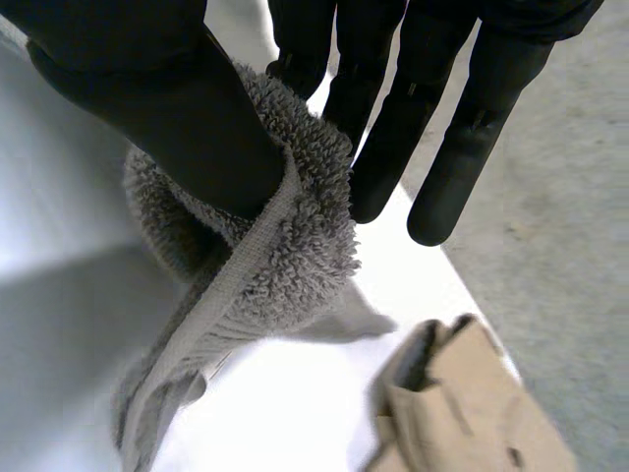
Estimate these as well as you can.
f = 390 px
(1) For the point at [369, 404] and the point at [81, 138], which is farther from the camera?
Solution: Between the point at [369, 404] and the point at [81, 138], the greater distance from the camera belongs to the point at [369, 404].
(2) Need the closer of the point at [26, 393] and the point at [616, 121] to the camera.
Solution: Comparing how far the point at [26, 393] and the point at [616, 121] are from the camera, the nearer is the point at [26, 393].
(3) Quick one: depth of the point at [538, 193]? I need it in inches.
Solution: The point at [538, 193] has a depth from the camera of 22.4 in.
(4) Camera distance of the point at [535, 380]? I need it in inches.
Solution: The camera is separated from the point at [535, 380] by 25.0 in.
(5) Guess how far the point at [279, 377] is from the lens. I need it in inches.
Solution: The distance between the lens and the point at [279, 377] is 10.4 in.
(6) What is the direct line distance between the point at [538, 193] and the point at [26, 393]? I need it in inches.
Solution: A straight line from the point at [538, 193] to the point at [26, 393] would be 24.5 in long.
